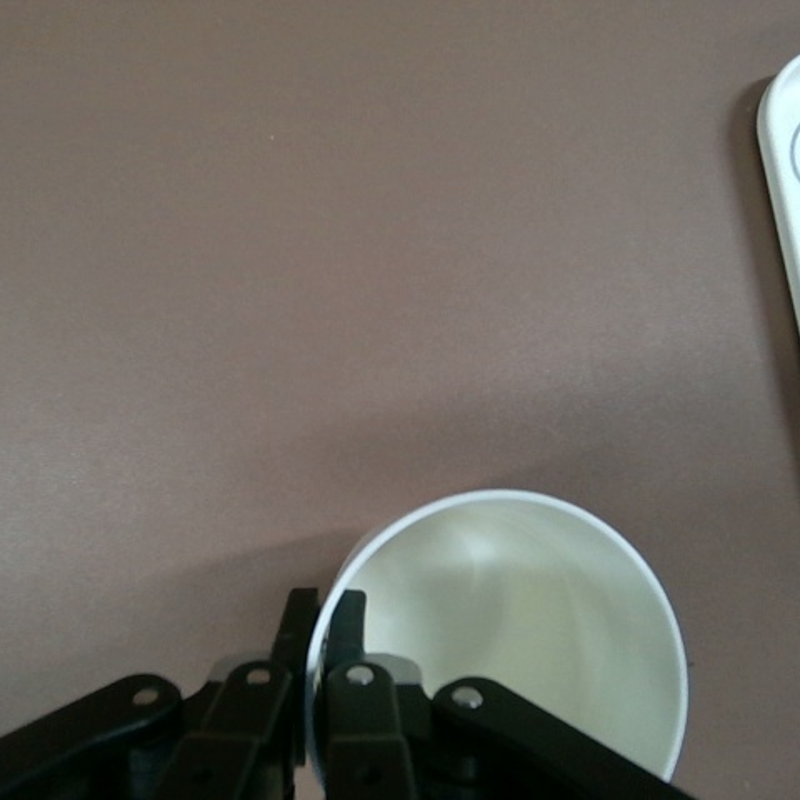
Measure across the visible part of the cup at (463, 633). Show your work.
Actual size ≈ 8.5 cm
Opposite edges: (314, 633), (681, 635)
Size in the image = sqrt((681 - 314)^2 + (635 - 633)^2) = 367 px
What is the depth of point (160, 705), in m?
0.109
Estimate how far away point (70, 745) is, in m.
0.098
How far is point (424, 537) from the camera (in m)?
0.213
